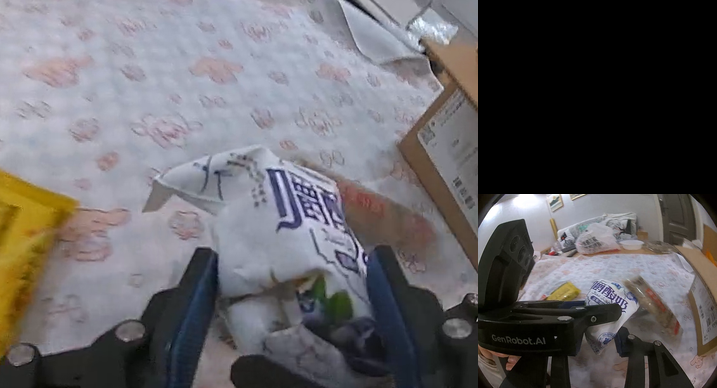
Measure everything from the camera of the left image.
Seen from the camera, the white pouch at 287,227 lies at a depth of 10.5 cm.
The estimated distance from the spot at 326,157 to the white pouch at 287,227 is 20.0 cm.
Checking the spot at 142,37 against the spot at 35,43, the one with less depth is the spot at 35,43.
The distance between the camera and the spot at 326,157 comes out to 29.4 cm.
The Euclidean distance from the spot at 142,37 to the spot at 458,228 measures 31.3 cm.
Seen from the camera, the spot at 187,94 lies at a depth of 28.2 cm.
